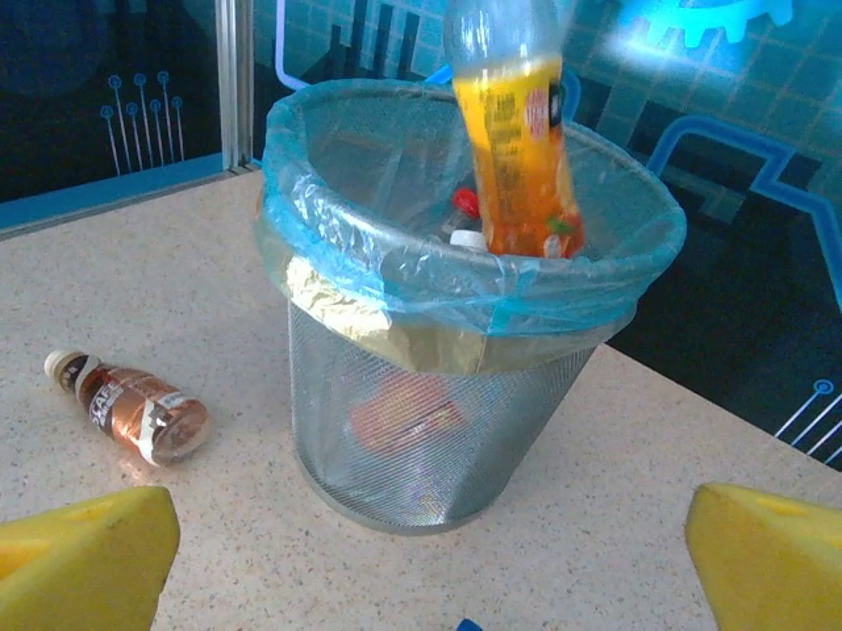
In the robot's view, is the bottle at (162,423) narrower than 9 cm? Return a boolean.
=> true
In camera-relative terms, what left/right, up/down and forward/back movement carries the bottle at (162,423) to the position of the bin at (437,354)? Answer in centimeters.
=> 20.5 to the right, 6.2 up, 12.9 back
